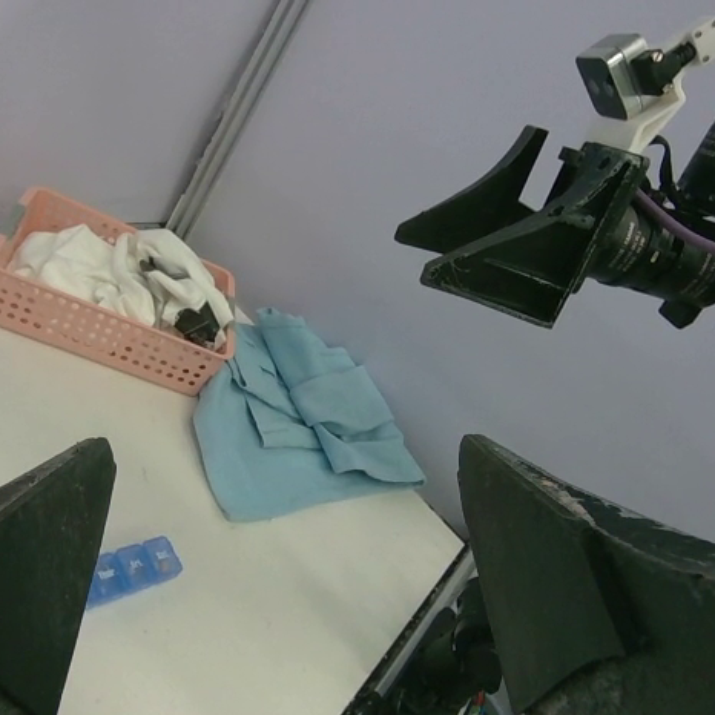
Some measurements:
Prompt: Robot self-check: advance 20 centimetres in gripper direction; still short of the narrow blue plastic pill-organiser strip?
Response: nope

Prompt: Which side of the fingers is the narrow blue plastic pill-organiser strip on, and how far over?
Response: 13.9 centimetres left

